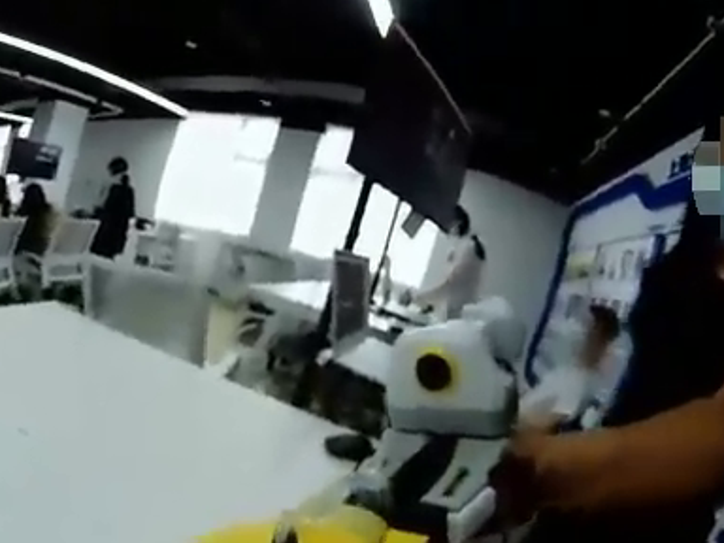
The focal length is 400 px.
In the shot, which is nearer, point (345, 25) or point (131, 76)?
point (345, 25)

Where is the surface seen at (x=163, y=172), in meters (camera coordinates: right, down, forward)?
(-2.720, -1.501, 5.050)

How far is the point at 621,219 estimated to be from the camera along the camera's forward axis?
8.994ft

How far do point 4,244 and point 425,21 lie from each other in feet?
10.761

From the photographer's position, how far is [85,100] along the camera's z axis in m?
4.780

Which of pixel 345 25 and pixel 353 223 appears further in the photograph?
pixel 345 25

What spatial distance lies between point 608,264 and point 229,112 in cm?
484.4

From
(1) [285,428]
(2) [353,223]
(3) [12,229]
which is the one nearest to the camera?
(1) [285,428]

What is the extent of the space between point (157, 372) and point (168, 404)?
14.9cm

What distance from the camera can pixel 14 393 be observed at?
17.95 inches

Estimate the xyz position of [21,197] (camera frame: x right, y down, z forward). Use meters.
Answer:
(-2.840, -0.805, 2.485)

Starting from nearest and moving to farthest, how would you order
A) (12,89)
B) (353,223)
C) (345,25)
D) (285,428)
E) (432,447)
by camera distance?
(432,447) < (285,428) < (353,223) < (345,25) < (12,89)

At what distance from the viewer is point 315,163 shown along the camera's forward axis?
4.897 m

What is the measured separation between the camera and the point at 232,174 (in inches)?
197.49

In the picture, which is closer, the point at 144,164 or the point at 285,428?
the point at 285,428

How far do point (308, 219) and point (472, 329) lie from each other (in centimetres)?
475.2

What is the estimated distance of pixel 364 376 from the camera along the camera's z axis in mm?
850

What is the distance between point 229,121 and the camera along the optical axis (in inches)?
199.64

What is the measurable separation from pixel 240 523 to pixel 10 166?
347.3 centimetres

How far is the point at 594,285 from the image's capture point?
294.3 cm

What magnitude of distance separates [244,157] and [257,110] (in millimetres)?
699

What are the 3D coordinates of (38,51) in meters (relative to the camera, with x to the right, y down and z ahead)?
(-2.912, -2.384, 2.506)

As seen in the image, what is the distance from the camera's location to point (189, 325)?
1021 millimetres
